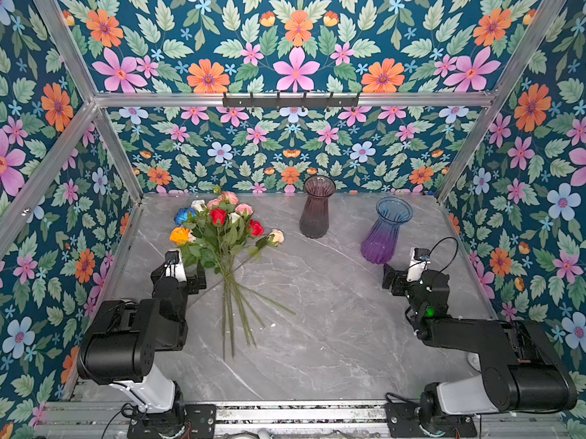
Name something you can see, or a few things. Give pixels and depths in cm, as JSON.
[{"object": "red artificial rose", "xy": [216, 214], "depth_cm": 104.4}, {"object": "blue artificial flower", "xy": [181, 217], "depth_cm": 103.7}, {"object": "purple blue ribbed glass vase", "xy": [379, 245], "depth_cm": 96.7}, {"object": "orange yellow artificial rose", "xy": [180, 235], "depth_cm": 104.9}, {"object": "black hook rail", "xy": [332, 101], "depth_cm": 91.9}]
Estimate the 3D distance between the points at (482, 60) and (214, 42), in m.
0.730
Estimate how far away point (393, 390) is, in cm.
80.3
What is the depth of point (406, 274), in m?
0.827
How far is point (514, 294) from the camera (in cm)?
90.7
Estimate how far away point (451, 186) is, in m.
1.195
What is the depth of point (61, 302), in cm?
84.9
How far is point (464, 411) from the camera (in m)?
0.589
